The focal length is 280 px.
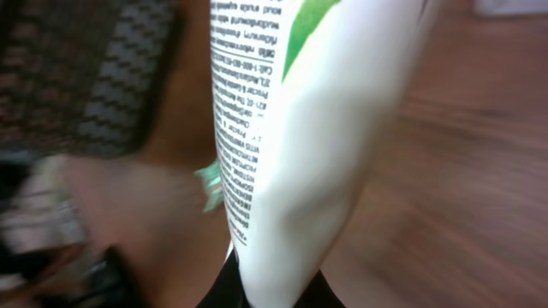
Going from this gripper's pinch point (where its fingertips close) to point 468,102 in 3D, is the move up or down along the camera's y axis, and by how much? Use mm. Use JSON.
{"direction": "up", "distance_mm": 87}

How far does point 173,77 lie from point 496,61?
0.516 metres

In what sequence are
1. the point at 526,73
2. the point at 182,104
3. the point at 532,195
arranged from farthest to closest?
the point at 182,104
the point at 526,73
the point at 532,195

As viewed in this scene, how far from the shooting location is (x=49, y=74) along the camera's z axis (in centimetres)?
40.6

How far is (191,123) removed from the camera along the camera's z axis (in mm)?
500

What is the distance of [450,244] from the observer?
0.263 meters

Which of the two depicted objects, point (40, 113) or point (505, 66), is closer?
point (505, 66)

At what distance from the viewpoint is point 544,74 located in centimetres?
25.5

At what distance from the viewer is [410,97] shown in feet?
1.024

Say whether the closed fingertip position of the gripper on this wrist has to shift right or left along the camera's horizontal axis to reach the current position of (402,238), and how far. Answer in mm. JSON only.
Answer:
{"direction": "right", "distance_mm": 135}

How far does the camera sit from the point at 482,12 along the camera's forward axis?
0.926 ft

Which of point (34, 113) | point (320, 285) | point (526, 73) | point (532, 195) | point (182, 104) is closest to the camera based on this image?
point (320, 285)

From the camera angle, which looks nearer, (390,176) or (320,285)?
(320,285)

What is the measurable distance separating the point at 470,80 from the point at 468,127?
0.050 m

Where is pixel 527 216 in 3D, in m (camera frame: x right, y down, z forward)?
(0.223, 0.055, 0.240)

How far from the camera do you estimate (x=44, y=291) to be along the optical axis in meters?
0.383

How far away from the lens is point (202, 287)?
1.333ft

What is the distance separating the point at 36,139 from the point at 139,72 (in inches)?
7.83

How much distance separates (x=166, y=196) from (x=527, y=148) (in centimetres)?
49.1

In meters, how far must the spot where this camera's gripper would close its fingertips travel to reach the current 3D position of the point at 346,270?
0.248

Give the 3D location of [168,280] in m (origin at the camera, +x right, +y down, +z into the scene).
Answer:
(-0.167, 0.206, 0.446)

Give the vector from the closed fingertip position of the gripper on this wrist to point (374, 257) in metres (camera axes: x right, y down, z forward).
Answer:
(0.110, 0.078, 0.201)

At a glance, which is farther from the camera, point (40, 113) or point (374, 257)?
point (40, 113)

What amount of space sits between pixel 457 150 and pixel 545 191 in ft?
0.238

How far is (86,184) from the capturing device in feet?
2.148

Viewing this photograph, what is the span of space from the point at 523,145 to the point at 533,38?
4.19 inches

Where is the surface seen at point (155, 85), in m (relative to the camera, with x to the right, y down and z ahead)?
(-0.234, -0.135, 0.557)
